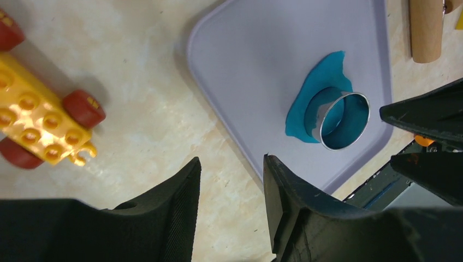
Counting items across the picture from one side, which side, right or left, should you count from for the wooden roller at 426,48 to be counted before the yellow block at 37,124?

right

For which would a laser rangefinder at the camera measure a longer light flight time: the wooden roller or the yellow block at 37,124?

the wooden roller

If this photo were flipped top-to-bottom, would the wooden roller be to the right or left of the yellow block at 37,124?

right

Applying a synthetic depth-of-field filter focused right near the lens, which would lose less detail, the wooden roller or the yellow block at 37,124?

the yellow block

